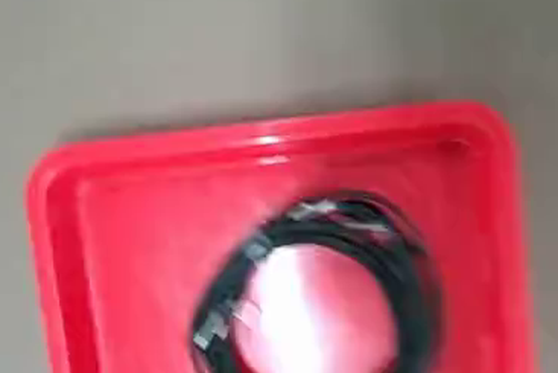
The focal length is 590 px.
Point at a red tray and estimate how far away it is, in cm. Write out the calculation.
Pixel: (137, 218)
Edge pixels: (48, 339), (525, 285)
Apparent size = √((525 - 48)² + (339 - 285)²) = 480 px
Actual size ≈ 32.9 cm
Distance = focal length × actual size / apparent size = 590 × 32.9 / 480 = 40.4 cm
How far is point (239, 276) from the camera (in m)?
0.40
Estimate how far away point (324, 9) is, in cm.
41.3
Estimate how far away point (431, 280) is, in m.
0.41
